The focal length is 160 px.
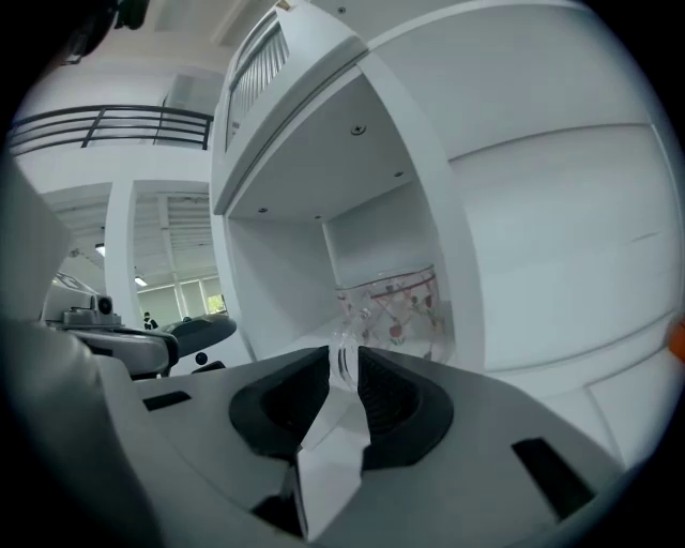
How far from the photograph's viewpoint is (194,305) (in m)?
3.769

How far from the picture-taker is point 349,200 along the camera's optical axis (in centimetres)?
29.7

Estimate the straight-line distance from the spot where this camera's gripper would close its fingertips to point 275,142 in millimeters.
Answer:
189

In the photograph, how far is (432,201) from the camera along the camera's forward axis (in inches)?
2.57

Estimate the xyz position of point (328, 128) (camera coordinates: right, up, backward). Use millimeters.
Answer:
(-14, 129, -117)

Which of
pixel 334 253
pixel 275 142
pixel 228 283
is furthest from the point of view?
pixel 228 283

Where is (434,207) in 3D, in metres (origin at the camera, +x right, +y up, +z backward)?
(0.041, 0.030, -0.066)

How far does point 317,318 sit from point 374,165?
290 mm

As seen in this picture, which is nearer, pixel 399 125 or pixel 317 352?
pixel 399 125

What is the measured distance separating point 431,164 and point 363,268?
1.003ft

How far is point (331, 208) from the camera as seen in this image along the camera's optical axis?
1.023ft

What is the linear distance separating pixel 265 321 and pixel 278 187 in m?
0.201

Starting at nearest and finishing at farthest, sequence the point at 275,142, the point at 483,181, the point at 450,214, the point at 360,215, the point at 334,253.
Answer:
1. the point at 450,214
2. the point at 275,142
3. the point at 483,181
4. the point at 360,215
5. the point at 334,253

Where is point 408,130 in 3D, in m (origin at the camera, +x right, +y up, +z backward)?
(0.032, 0.071, -0.063)

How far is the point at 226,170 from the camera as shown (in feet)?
0.553

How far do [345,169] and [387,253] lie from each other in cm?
18.7

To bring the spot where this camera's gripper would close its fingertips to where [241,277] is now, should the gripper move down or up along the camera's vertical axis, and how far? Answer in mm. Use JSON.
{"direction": "up", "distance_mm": 44}

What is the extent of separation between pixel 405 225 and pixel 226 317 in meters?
0.896

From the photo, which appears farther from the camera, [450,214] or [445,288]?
[445,288]

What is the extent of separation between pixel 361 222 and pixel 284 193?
18.5cm

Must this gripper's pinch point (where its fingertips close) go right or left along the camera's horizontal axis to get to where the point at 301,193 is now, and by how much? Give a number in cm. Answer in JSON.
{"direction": "left", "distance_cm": 5.6}

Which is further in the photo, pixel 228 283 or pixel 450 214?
pixel 228 283

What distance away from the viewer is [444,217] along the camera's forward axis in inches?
2.50

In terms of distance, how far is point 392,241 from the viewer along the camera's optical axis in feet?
1.033

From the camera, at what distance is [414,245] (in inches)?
11.41

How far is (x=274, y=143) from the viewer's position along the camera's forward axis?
0.127 metres

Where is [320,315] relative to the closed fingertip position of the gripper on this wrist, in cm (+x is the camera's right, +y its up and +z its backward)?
(-4.2, -3.9, -22.7)
